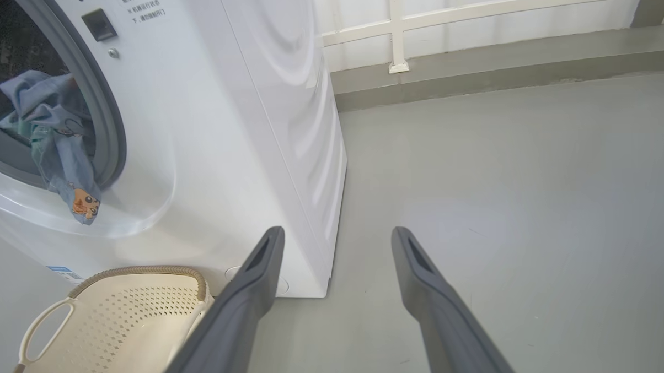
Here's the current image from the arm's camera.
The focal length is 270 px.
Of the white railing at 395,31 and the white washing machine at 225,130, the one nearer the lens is the white washing machine.
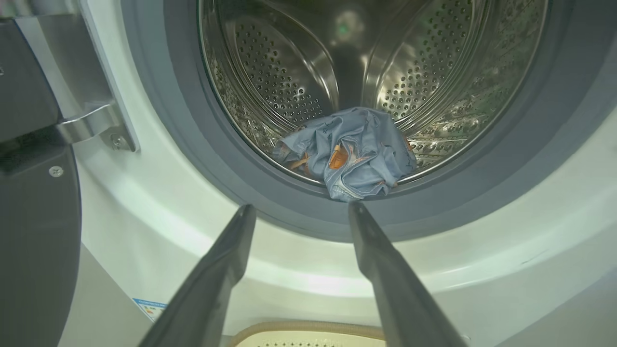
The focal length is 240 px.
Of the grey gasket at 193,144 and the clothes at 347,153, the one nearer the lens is the grey gasket.
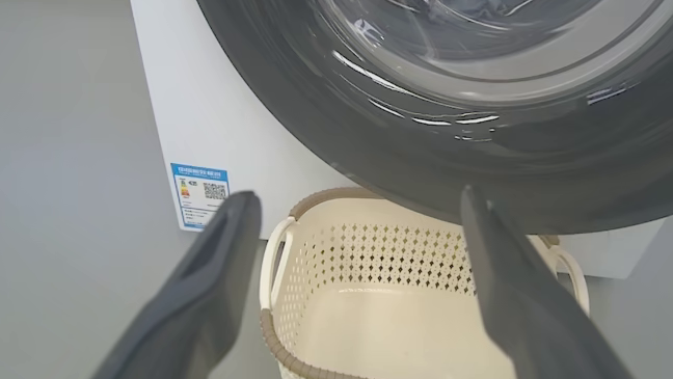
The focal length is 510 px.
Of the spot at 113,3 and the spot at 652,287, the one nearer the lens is the spot at 652,287.
